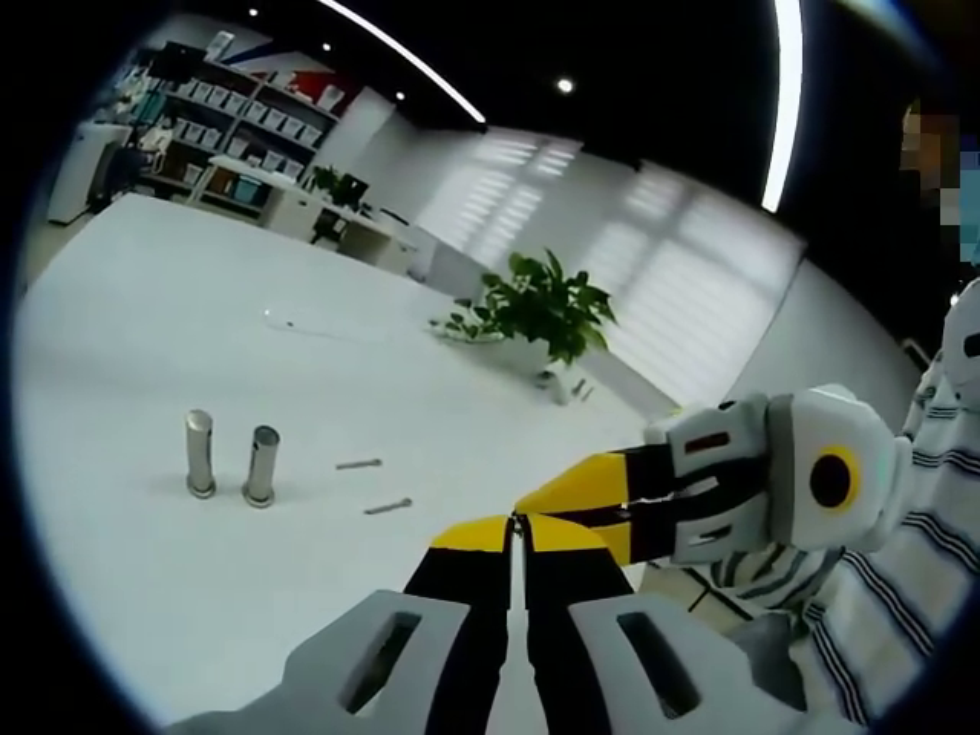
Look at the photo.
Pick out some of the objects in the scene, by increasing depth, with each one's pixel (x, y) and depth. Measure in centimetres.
- green potted plant: [548, 316]; 89.5 cm
- white desk: [291, 210]; 190.4 cm
- black computer monitor: [349, 190]; 272.0 cm
- white box: [310, 135]; 293.0 cm

